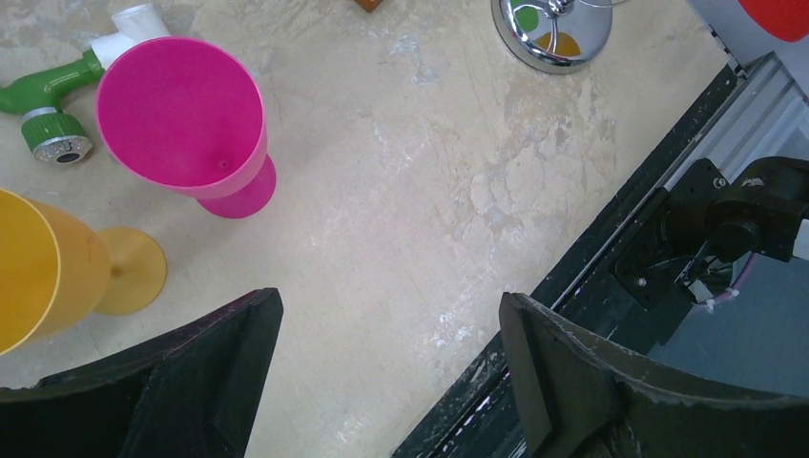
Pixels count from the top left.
Query: If the yellow cup at (76, 272) slid straight toward the gripper, which way would it move across this image, right or left?
Result: Right.
Query: If fog creeps into the image from the top edge, which of the green pipe fitting at (54, 134) or the yellow cup at (76, 272) is swallowed first?
Result: The green pipe fitting.
Query: As a diptych made by cutting this image in two, which panel omits the green pipe fitting at (54, 134), right or left?
Result: Right.
Query: To slide the green pipe fitting at (54, 134) toward the centre of the photo, which side of it should I push, right or left?
Result: Left.
Query: Viewed in portrait after a clockwise quarter-turn, does the yellow cup at (76, 272) lie toward the bottom or top?
Result: Top.
